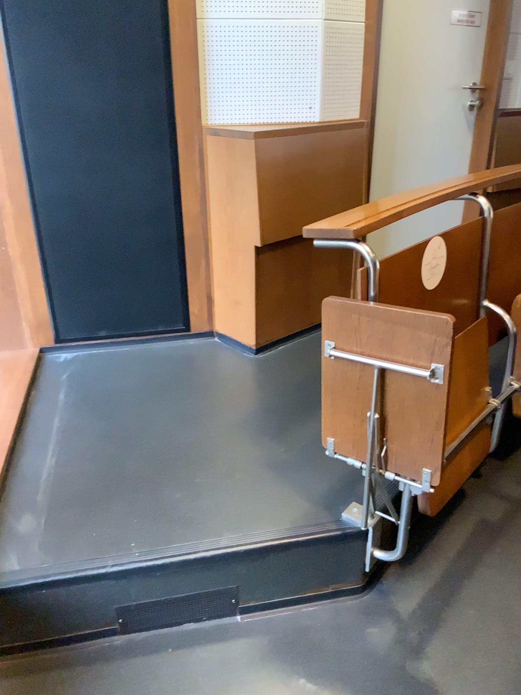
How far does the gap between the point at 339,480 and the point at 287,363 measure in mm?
768

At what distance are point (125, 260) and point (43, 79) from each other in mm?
719

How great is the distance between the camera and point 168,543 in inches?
57.6

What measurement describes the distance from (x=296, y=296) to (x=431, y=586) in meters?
1.31

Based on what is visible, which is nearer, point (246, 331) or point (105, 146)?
point (105, 146)

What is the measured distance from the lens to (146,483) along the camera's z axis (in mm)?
1686

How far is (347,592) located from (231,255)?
1351 mm

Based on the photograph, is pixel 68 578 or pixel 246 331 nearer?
pixel 68 578

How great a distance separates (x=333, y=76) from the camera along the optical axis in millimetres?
2361

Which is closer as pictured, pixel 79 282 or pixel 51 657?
pixel 51 657

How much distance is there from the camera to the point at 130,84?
7.00 feet

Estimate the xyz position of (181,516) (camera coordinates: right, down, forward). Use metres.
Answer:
(-0.21, 0.47, 1.55)

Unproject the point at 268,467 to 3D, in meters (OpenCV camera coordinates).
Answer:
(0.03, 0.38, 1.75)

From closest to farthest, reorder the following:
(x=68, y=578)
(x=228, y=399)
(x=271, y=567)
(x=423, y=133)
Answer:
1. (x=68, y=578)
2. (x=271, y=567)
3. (x=228, y=399)
4. (x=423, y=133)

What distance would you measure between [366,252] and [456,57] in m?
2.00

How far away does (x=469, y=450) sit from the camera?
1.67m

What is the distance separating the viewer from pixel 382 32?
254cm

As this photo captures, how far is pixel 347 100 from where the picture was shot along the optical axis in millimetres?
2420

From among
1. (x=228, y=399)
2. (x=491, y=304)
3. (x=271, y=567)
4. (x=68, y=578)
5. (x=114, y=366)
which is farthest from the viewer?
(x=114, y=366)

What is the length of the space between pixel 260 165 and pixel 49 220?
2.79 ft

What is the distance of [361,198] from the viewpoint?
104 inches

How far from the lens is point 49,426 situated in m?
1.96

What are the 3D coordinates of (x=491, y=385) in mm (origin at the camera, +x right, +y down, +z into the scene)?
(666, 131, 1672)
